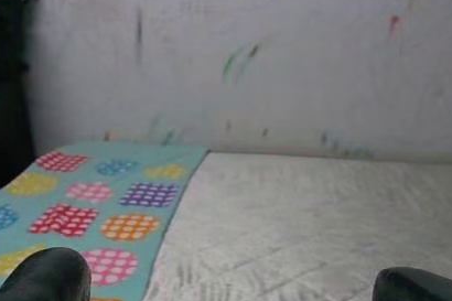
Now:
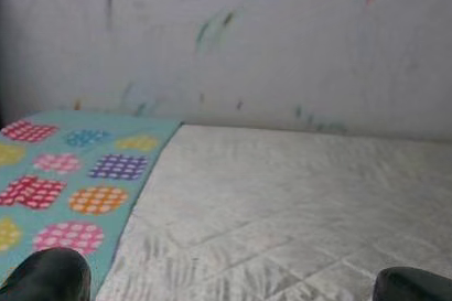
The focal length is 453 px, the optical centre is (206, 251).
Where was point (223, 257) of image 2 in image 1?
[257, 283]
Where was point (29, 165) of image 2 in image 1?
[62, 194]
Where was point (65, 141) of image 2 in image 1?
[96, 170]
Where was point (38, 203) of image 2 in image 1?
[72, 230]
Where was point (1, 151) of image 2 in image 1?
[36, 181]
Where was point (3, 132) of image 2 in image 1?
[38, 163]
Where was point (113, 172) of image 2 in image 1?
[143, 200]
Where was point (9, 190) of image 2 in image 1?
[44, 218]
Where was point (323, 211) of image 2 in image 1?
[355, 236]
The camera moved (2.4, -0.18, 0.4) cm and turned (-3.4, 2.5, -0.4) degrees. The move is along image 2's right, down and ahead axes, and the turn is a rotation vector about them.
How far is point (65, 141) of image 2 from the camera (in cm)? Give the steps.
Match in image 1: (96, 170)
Lens distortion: small
Corrected for the turn = (96, 170) rotated by (3.4, -2.5, 0.4) degrees = (74, 140)
Parallax in x = 74 - 65 = 9 px, too small to triangulate
Estimated depth: about 121.8 cm
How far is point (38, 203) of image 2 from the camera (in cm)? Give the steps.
Match in image 1: (72, 230)
Lens distortion: small
Corrected for the turn = (72, 230) rotated by (3.4, -2.5, 0.4) degrees = (50, 201)
Parallax in x = 50 - 38 = 12 px
Pixels from centre = 50 - 206 = -156 px
Depth = (focal length * move right - pixels from centre * move ahead) / parallax = (453 * 2.4 - (-156) * 0.4) / 12 = (1087.2 - (-62.4)) / 12 = 1149.6 / 12 = 95.8 cm
